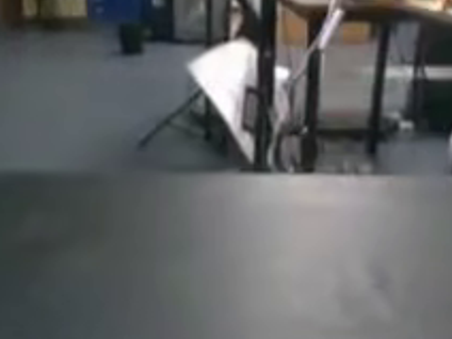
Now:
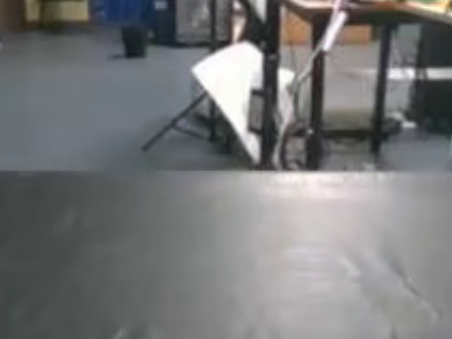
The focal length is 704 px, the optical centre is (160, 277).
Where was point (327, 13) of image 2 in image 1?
[323, 10]
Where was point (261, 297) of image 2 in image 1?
[230, 316]
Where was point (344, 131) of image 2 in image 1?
[340, 130]
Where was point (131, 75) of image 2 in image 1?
[127, 72]
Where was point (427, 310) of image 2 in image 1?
[413, 332]
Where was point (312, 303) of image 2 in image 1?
[286, 324]
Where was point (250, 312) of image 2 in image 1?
[217, 333]
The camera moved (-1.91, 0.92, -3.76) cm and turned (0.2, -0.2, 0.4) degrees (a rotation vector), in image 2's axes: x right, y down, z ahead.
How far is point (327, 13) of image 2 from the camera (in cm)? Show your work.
In image 1: (323, 10)
Lens distortion: small
With the camera's turn undone = (323, 10) rotated by (-0.2, 0.2, -0.4) degrees = (324, 11)
Shift in x = 324 - 327 = -3 px, too small to triangulate
Estimated depth ≈ 200.5 cm
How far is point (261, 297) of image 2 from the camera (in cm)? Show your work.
In image 1: (230, 316)
Lens distortion: small
With the camera's turn undone = (230, 316) rotated by (-0.2, 0.2, -0.4) degrees = (233, 318)
Shift in x = 233 - 261 = -28 px
Pixels from centre = 233 - 160 = 73 px
Depth = (focal length · move right - pixels from centre · move ahead) / shift = (704 · (-1.91) - 73 · (-3.76)) / (-28) = (-1344.64 - (-274.48)) / (-28) = -1070.16 / (-28) = 38.2 cm
